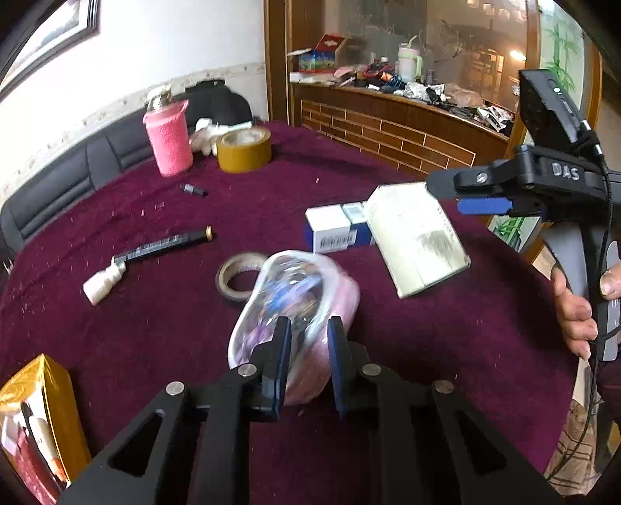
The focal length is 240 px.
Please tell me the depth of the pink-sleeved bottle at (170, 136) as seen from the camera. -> Roughly 35.4 cm
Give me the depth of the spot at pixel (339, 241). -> Roughly 25.5 cm
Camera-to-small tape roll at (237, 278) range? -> Roughly 23.6 cm
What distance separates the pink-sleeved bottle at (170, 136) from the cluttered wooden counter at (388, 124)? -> Roughly 80.8 cm
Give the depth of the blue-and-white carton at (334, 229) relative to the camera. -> Roughly 24.3 cm
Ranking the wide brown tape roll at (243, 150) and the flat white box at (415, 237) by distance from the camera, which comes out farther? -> The wide brown tape roll
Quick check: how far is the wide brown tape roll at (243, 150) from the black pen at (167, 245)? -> Roughly 21.9 cm
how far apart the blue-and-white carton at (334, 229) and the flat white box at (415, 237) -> Roughly 8.5 cm
